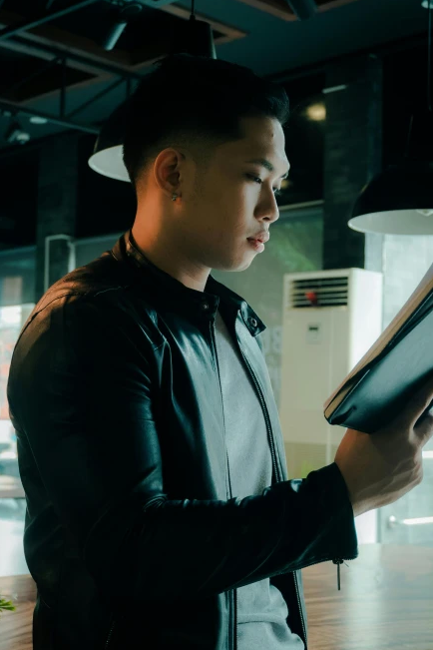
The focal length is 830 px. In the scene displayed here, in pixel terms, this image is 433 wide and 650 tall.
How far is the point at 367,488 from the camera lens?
1028mm

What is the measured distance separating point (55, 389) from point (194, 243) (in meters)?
0.33

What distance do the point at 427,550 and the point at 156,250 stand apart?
88.2 inches

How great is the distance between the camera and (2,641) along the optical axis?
1.90 metres

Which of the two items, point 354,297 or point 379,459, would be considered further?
point 354,297

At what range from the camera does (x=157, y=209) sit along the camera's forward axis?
124cm

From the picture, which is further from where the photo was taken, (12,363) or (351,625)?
(351,625)

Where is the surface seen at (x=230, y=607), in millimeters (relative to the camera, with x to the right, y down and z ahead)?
(19, 360, 1052)

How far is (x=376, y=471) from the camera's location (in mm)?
1030

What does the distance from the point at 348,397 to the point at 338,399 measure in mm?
12

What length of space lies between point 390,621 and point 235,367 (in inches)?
44.3

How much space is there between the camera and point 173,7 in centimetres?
543

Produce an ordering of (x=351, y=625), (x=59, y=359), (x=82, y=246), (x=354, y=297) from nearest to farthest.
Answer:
(x=59, y=359) < (x=351, y=625) < (x=354, y=297) < (x=82, y=246)

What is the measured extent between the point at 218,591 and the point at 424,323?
41 centimetres

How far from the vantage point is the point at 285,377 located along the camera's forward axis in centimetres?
581

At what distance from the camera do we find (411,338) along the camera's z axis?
103cm

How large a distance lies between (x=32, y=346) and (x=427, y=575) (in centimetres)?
198

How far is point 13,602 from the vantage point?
2.23 meters

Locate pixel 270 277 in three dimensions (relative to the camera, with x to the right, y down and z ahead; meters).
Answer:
(0.44, -0.39, 6.74)

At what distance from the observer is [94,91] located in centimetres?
730

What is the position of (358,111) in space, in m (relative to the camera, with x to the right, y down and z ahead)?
(1.03, -1.54, 6.06)

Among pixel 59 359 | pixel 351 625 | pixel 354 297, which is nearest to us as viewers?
pixel 59 359

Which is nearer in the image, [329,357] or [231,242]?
[231,242]
